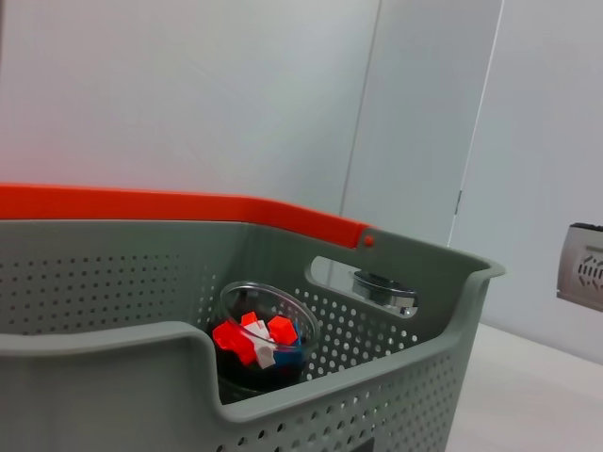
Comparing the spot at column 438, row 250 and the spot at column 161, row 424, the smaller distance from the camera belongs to the spot at column 161, row 424.
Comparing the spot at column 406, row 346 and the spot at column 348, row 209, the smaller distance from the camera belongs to the spot at column 406, row 346.
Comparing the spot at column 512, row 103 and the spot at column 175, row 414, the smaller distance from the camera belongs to the spot at column 175, row 414.
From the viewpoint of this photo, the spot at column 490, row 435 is 0.563 meters away.
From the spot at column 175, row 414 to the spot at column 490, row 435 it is 0.461 meters.
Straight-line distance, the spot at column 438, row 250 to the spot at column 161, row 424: 0.290 meters.
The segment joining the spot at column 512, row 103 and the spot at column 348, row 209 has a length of 0.404 meters.
